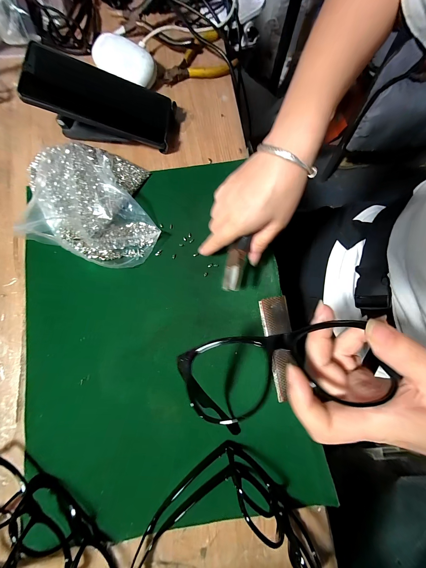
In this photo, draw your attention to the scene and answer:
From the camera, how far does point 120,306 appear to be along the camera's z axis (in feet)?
0.923

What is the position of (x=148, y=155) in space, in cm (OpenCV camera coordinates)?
(-9.3, -18.6, 32.4)

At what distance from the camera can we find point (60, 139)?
320 millimetres

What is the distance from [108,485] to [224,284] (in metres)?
0.247

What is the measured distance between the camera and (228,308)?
28.5 centimetres

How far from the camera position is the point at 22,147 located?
32.3 cm

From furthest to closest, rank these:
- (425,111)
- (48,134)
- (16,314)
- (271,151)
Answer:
(425,111) → (48,134) → (16,314) → (271,151)

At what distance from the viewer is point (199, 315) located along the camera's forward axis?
0.284 meters

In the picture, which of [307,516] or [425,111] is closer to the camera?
[307,516]

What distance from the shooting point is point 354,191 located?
121.9 centimetres

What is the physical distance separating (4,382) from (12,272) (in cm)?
13.3

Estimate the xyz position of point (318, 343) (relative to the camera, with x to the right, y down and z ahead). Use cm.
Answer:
(7.2, 4.1, 15.4)

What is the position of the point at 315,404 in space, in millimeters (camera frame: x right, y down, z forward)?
(59, 70, 130)

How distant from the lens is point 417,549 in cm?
43.9

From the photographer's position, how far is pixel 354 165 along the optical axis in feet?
3.865

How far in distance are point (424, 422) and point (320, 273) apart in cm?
24.3

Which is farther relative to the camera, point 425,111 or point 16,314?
point 425,111

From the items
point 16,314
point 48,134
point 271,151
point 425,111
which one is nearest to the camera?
point 271,151

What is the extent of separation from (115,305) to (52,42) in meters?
0.425

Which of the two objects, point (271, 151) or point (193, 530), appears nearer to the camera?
point (271, 151)

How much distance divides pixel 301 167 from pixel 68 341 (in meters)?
0.313

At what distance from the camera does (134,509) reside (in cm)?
23.7

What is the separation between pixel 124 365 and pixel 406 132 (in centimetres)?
127.5
